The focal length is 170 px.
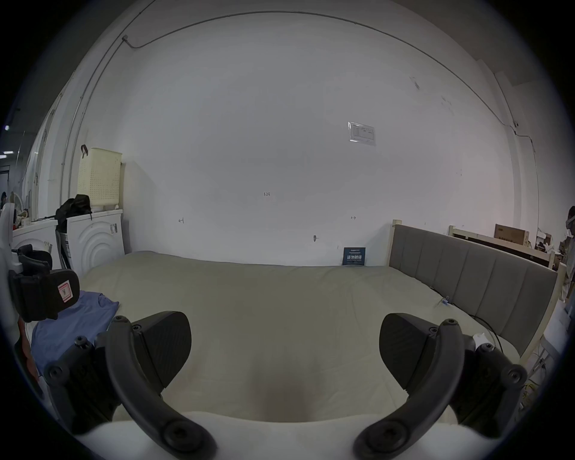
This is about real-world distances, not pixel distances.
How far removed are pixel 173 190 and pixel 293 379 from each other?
1319 mm

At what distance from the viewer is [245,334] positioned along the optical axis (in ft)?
1.47

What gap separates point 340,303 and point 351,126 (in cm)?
116.2

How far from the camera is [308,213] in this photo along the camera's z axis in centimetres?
112.6

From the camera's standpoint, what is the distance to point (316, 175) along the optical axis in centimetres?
109.2

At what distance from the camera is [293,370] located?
0.33m

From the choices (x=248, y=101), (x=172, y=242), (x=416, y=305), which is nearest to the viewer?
(x=416, y=305)

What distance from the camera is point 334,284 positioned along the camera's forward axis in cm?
83.3

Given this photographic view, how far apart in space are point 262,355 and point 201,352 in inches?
6.67

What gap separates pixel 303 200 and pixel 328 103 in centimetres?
77.7

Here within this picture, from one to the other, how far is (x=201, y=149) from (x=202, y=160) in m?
0.08

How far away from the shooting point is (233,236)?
112.7cm

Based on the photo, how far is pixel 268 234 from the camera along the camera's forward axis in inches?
44.67

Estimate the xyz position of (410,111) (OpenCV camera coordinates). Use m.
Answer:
(1.108, -1.077, 1.017)

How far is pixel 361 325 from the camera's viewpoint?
492 millimetres

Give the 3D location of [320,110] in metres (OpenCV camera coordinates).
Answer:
(0.241, -0.867, 1.018)

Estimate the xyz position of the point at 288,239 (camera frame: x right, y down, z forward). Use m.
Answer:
(0.005, 0.059, 1.145)

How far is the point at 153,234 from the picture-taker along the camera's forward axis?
1.10 metres

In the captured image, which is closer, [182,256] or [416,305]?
[416,305]

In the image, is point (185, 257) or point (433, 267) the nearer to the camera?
point (433, 267)

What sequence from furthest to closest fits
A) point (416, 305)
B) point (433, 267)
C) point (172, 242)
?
point (172, 242), point (433, 267), point (416, 305)

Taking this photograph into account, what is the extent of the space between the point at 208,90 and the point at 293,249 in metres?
1.41

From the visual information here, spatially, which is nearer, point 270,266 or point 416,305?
point 416,305
